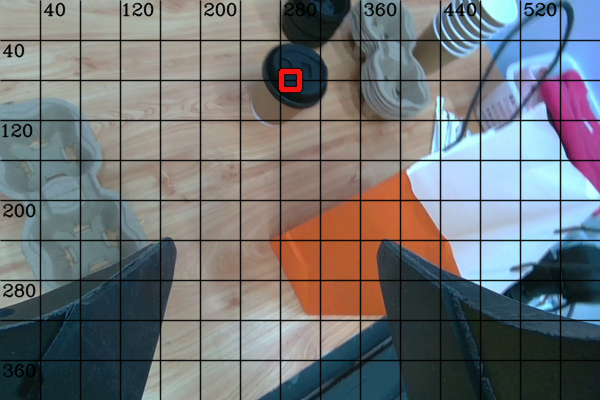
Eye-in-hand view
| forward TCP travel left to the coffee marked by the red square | 12.3 inches |
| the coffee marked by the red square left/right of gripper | right |
